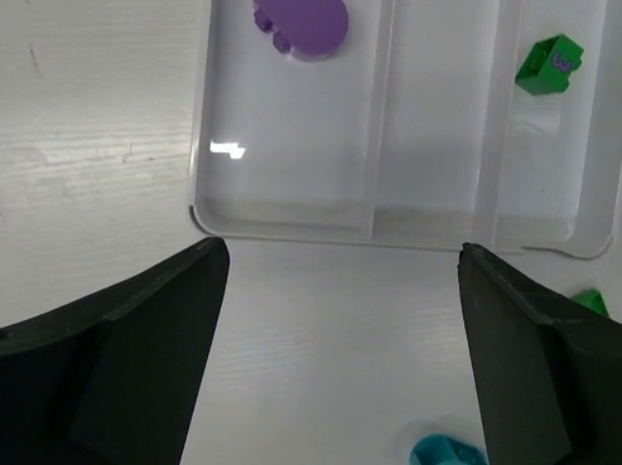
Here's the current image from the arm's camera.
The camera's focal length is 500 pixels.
In the image, is the white tray at (406, 141) up or down from the purple rounded lego at (298, 4)?
Answer: Down
Assess: does a 3in forward motion of the gripper leave the fingertips short of the purple rounded lego at (298, 4)? True or false?
Answer: True
The white tray at (406, 141) doesn't move. Which way, right or left, does the purple rounded lego at (298, 4) need to travel in the image to reach it?
Answer: Right
